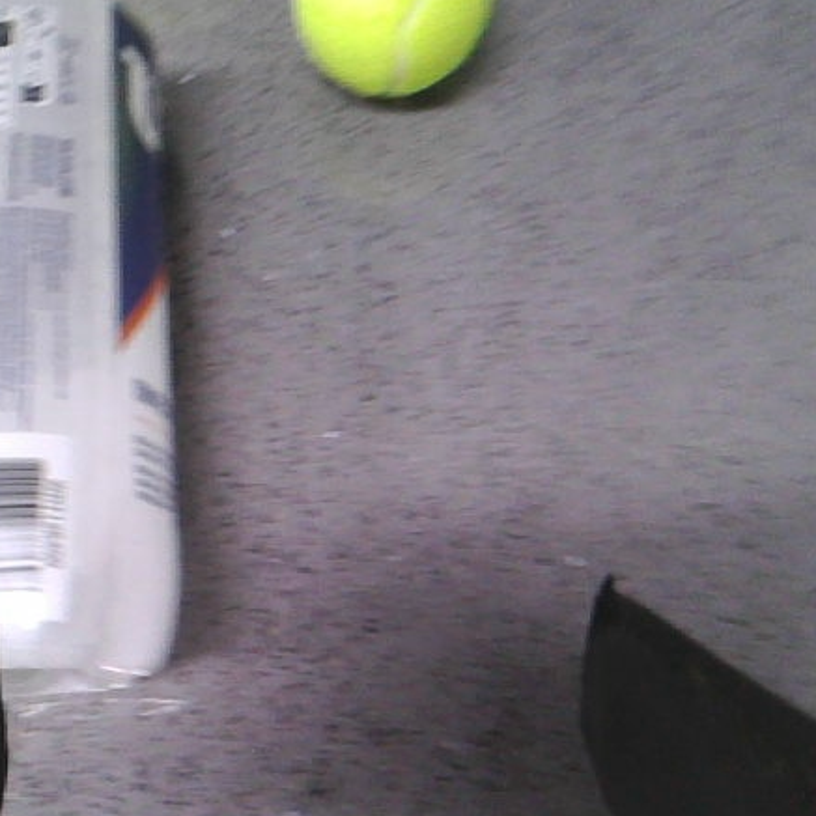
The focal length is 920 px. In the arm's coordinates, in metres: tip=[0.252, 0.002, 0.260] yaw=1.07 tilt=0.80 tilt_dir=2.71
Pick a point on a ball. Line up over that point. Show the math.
Ball: pixel (387, 47)
Where the gripper would land: (340, 771)
Gap right in the image ≈ 0.026 m
Gap up in the image ≈ 0.219 m
Image right, in the arm's axes = (cos(yaw), sin(yaw)) = (cos(1.07), sin(1.07)) = (0.480, 0.877)
Image up, in the arm's axes = (-sin(yaw), cos(yaw)) = (-0.877, 0.480)
Move = gap right * image right + gap up * image up = 0.026 * (0.480, 0.877) + 0.219 * (-0.877, 0.480) = (-0.180, 0.128) m
Target = tip + move = (0.252, 0.002) + (-0.180, 0.128) = (0.072, 0.130) m
Length of the move = sqrt((-0.180)^2 + 0.128^2) = 0.221 m
Lined up to begin with (within 0.02 m)? 0.221 >= 0.02, so no
